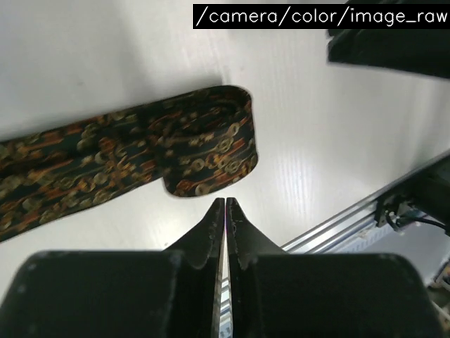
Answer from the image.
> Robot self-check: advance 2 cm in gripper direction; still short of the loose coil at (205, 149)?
Yep.
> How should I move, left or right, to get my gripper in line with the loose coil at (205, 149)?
Left.
